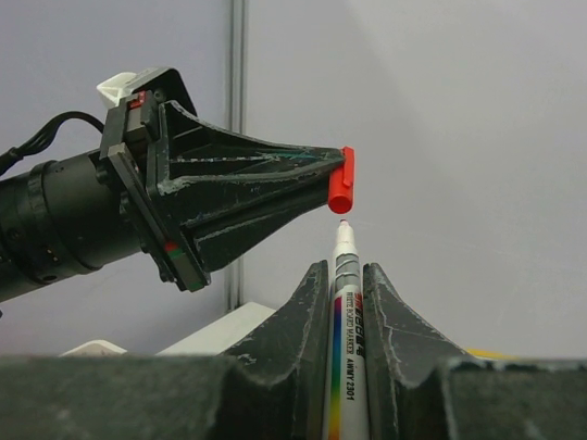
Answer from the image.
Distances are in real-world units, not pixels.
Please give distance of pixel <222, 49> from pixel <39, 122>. ~14.6 inches
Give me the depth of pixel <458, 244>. ~30.7 inches
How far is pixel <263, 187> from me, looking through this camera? ~8.6 inches
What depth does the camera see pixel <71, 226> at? ~9.2 inches
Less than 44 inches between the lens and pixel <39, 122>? yes
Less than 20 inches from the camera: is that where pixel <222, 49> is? no
